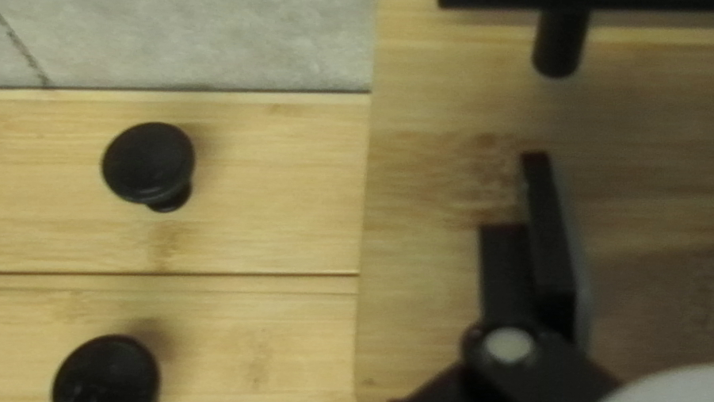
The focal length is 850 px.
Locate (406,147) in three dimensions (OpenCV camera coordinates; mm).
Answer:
(10, -10, 168)

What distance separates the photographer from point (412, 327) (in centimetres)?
15.2

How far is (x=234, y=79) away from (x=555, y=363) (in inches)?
10.13

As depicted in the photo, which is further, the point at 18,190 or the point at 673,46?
the point at 18,190

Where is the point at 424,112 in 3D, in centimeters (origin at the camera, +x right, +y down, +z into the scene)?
(1.4, -1.8, 17.1)

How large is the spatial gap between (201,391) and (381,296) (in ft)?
0.483

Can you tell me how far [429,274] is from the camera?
0.513 ft

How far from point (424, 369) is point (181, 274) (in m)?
0.174

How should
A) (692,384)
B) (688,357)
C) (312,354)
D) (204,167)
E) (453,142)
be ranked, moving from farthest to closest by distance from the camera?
(204,167)
(312,354)
(453,142)
(688,357)
(692,384)

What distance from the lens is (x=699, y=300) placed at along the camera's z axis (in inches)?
5.90

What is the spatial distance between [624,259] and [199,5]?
7.73 inches

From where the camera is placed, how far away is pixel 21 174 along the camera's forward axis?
33.3cm

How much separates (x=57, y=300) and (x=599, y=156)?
0.209 m

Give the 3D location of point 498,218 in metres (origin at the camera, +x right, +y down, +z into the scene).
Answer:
(0.027, 0.003, 0.160)

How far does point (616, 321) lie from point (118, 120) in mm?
240

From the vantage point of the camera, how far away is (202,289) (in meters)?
0.304

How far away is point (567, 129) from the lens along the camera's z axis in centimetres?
16.7

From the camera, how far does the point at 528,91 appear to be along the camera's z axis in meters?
0.171

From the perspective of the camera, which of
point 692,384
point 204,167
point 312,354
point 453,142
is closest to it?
point 692,384

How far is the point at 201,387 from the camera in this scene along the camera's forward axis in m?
0.287

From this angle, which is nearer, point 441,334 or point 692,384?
point 692,384

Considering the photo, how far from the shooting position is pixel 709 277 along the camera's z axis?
0.152 m

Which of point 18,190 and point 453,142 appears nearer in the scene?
point 453,142
